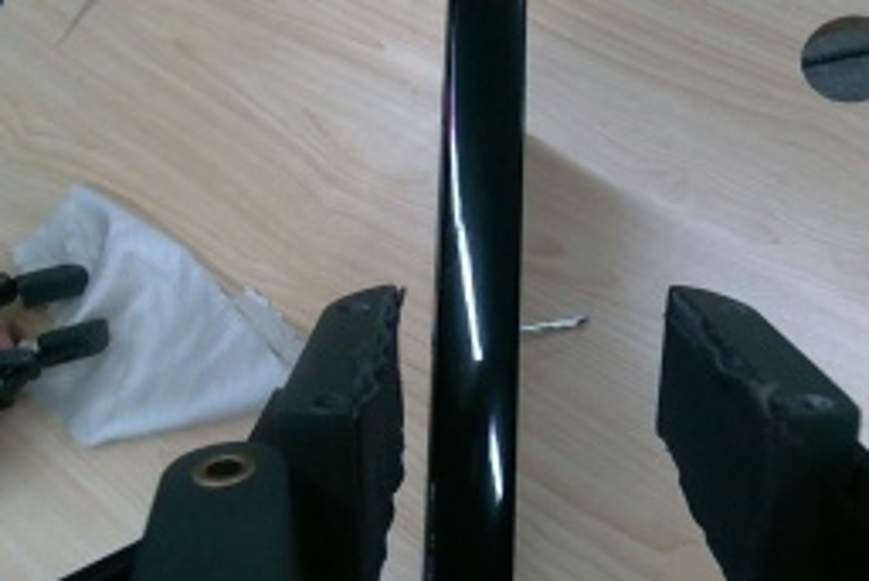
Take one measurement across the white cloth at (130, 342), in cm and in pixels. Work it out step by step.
Actual size ≈ 13.3 cm
Endpoints: (72, 431), (188, 256)
Size in pixels = √((188 − 72)² + (431 − 256)²) = 210 px
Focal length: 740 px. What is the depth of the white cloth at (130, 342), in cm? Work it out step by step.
Distance = focal length × actual size ÷ size in pixels = 740 × 13.3 ÷ 210 = 46.9 cm
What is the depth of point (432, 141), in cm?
44.0
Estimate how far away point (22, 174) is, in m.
0.52
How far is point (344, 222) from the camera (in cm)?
44.4
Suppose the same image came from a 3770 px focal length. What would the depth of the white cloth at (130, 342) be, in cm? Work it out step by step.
Distance = focal length × actual size ÷ size in pixels = 3770 × 13.3 ÷ 210 = 238.8 cm
